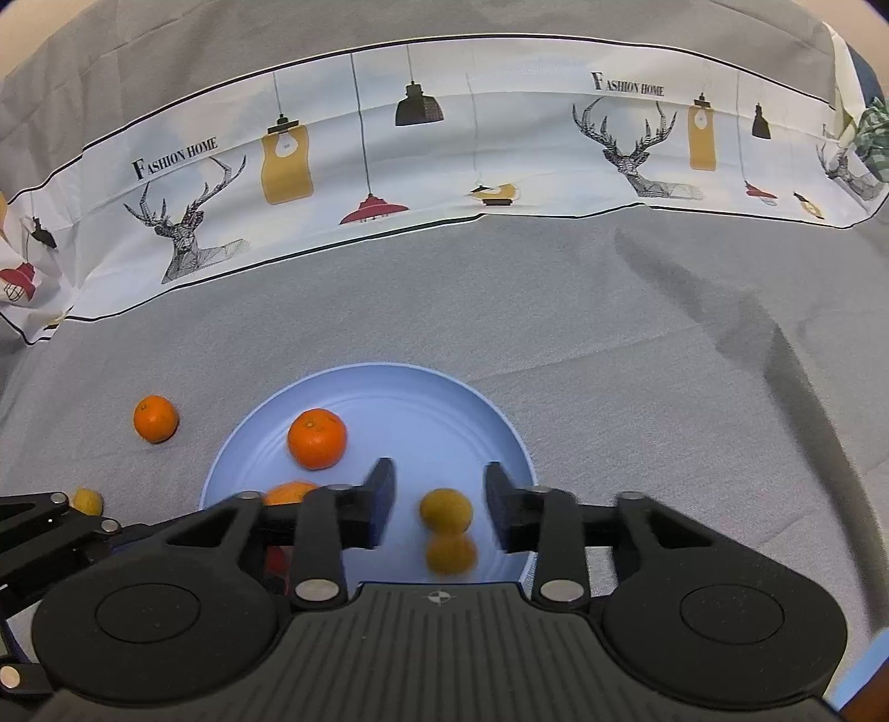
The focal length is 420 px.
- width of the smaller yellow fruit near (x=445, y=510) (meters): 0.03
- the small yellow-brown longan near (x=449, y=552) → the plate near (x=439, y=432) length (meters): 0.08
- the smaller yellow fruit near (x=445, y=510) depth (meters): 0.22
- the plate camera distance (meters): 0.26
